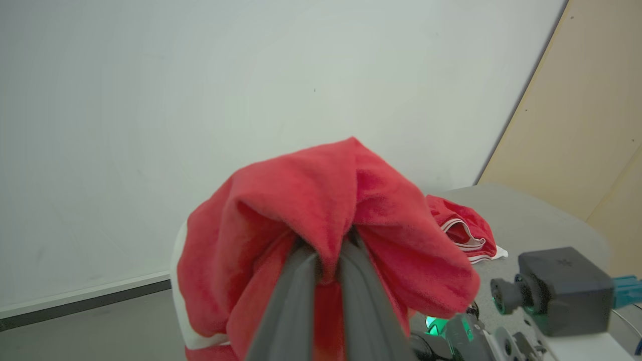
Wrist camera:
Give me the depth of the surface at <68, 80>. Use mm. Answer in a sentence.
Answer:
The surface at <68, 80> appears at a camera distance of 397 mm.
Of the surface at <131, 274> and the surface at <149, 52>, which one is farther from the camera? Answer in a sentence.
Answer:
Comparing the surface at <149, 52> with the surface at <131, 274>, the object at greater depth is the surface at <131, 274>.
Guess how far the surface at <270, 191> is from the lens. Use mm. Answer in a sentence.
Answer:
The camera sees the surface at <270, 191> at a depth of 87 mm.
Which of these is closer to the viewer: the surface at <393, 251> or the surface at <221, 101>? Answer in a sentence.
Answer:
Between the surface at <221, 101> and the surface at <393, 251>, the nearer to the camera turns out to be the surface at <393, 251>.
I need the actual distance from the surface at <341, 223> to the surface at <221, 101>, not the on-screen one. Use mm. Answer in a sentence.
Answer:
As the crow flies, the surface at <341, 223> to the surface at <221, 101> is 572 mm.
What's the camera's distance to the surface at <341, 223>? Use mm. Answer in a sentence.
Answer:
The surface at <341, 223> is at a depth of 84 mm.
